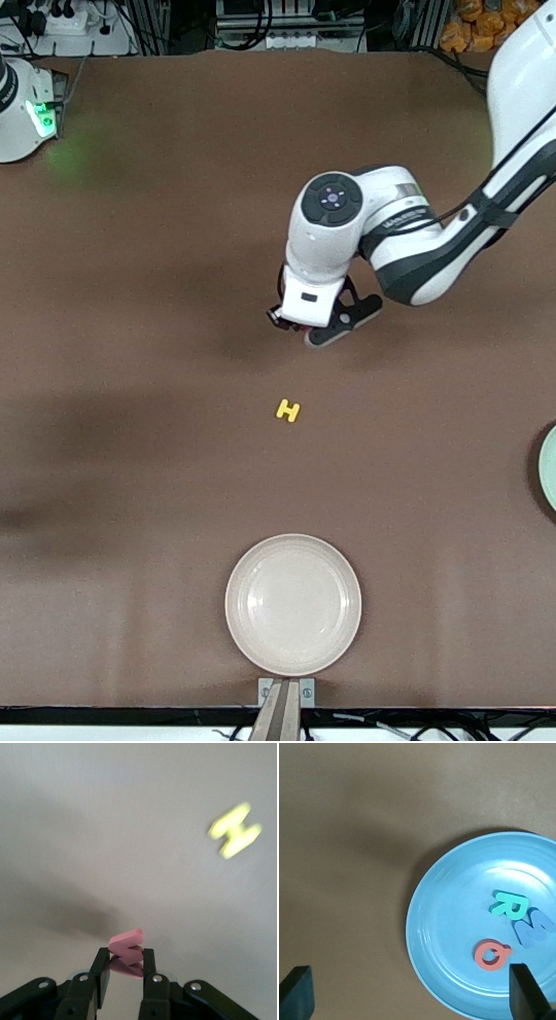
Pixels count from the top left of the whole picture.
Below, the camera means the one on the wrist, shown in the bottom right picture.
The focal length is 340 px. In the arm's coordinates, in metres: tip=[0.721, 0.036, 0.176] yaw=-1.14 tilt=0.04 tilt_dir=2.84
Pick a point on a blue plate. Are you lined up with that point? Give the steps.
Blue plate: pixel (453, 889)
Where the gripper would land: (425, 885)
Gap right in the image ≈ 0.027 m
Gap up in the image ≈ -0.008 m
Image right, in the arm's axes = (cos(yaw), sin(yaw)) = (cos(-1.14), sin(-1.14)) = (0.418, -0.909)
Image up, in the arm's axes = (-sin(yaw), cos(yaw)) = (0.909, 0.418)
Move = gap right * image right + gap up * image up = 0.027 * (0.418, -0.909) + (-0.008) * (0.909, 0.418) = (0.004, -0.028) m
Target = tip + move = (0.721, 0.036) + (0.004, -0.028) = (0.725, 0.008) m
Distance to move = sqrt(0.004^2 + (-0.028)^2) = 0.028 m
Lined up (within 0.02 m)? 0.028 >= 0.02, so no
